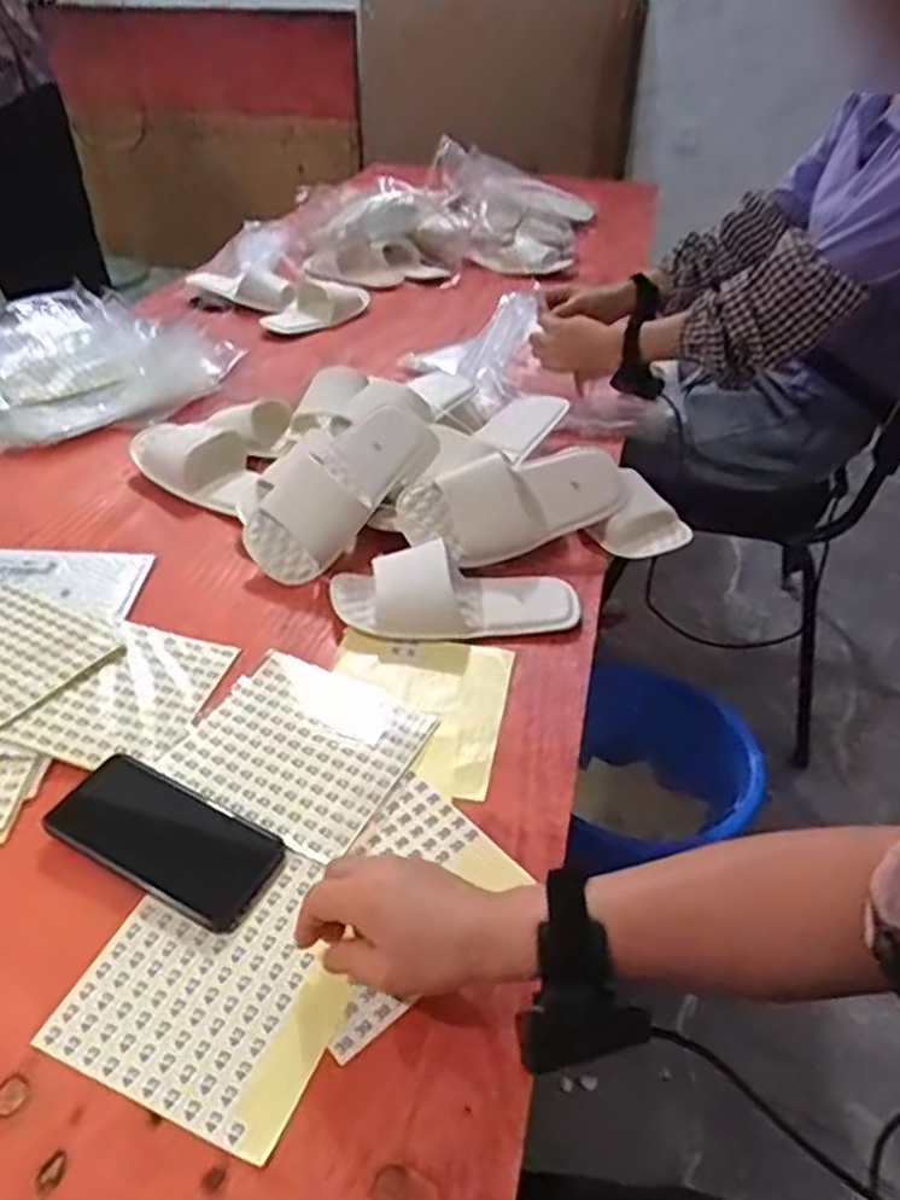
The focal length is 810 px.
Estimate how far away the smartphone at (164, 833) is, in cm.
57.0
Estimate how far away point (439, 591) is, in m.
0.738
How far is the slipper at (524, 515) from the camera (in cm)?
85.1
